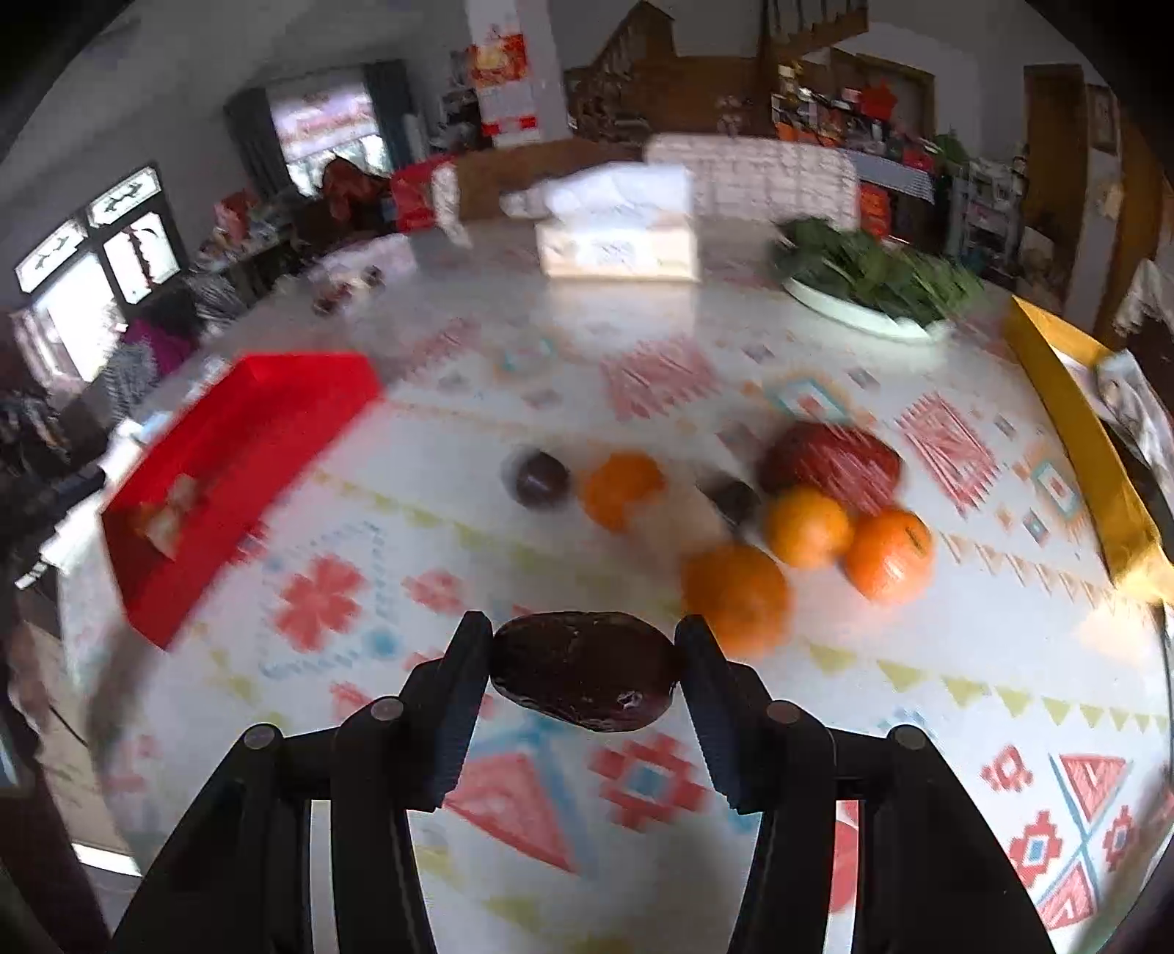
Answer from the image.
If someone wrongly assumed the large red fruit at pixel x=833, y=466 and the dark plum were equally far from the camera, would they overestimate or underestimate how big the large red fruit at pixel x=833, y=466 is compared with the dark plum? overestimate
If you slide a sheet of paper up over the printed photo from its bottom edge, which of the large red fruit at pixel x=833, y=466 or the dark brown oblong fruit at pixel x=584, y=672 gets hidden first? the dark brown oblong fruit
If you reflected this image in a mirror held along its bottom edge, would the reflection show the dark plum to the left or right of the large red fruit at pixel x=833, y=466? left
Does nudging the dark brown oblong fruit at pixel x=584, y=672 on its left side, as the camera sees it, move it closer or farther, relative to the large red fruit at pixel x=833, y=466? closer
